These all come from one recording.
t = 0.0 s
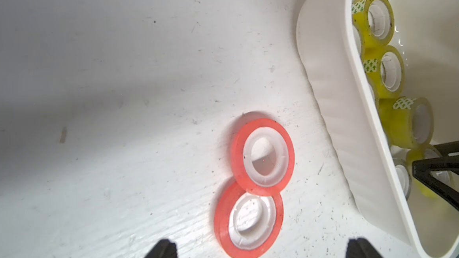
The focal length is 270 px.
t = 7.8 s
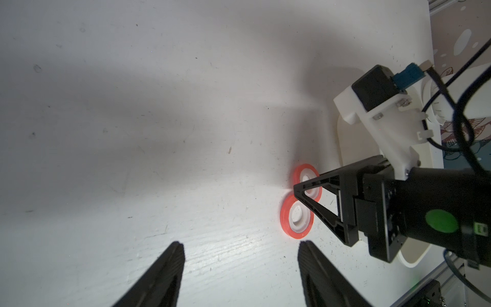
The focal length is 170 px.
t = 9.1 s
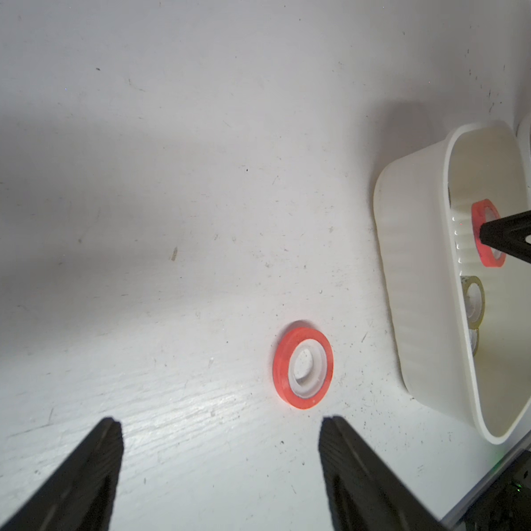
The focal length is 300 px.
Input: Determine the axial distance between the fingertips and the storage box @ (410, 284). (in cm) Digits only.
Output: 14.9
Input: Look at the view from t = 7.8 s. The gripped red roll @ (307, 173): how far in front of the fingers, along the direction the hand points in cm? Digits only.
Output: 14.0
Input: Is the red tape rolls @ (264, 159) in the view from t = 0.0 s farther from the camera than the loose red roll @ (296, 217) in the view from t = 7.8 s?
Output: no
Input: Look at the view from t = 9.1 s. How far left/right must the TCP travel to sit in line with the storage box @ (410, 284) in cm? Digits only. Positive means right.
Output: +15.5
